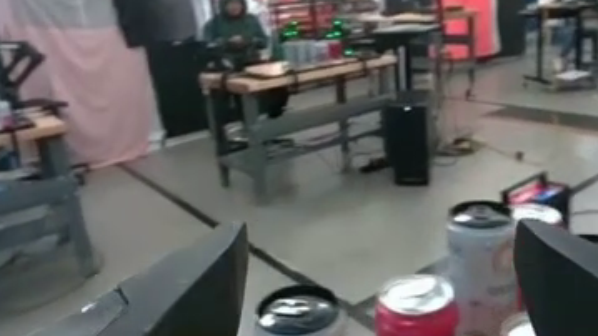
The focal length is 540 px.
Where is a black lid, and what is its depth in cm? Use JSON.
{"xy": [299, 306], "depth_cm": 33.8}
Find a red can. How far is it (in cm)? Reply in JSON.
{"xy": [418, 306], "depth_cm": 38.5}
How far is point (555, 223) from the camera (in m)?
0.49
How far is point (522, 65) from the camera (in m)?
6.17
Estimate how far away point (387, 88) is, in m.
4.19
